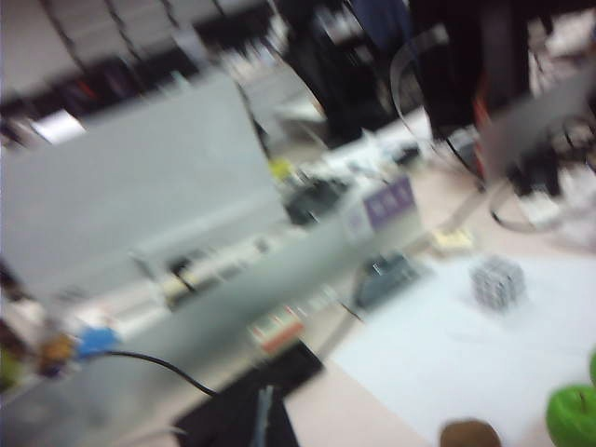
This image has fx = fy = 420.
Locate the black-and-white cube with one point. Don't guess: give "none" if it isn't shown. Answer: (498, 282)
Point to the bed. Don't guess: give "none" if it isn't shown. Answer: none
